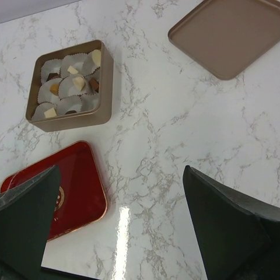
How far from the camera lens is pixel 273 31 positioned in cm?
45.0

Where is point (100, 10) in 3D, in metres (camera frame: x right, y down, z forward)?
(-0.111, -0.362, 0.625)

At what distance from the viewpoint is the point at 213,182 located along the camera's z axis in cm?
11.2

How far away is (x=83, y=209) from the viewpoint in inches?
16.93

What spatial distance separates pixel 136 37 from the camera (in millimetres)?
548

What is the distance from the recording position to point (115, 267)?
0.382 metres

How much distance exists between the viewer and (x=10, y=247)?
3.23 inches

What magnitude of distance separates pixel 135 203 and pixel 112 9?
0.515 metres

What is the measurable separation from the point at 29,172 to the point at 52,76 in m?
0.245

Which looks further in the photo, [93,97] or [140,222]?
[93,97]

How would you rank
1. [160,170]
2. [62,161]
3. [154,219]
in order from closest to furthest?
[154,219] → [160,170] → [62,161]

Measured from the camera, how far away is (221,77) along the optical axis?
1.458 feet

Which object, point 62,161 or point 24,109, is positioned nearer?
point 62,161

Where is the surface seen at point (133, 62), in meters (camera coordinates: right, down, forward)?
(-0.016, -0.179, 0.525)

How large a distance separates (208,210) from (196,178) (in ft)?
0.068

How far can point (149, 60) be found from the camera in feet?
1.682

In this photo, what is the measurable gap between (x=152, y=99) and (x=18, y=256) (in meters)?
0.417

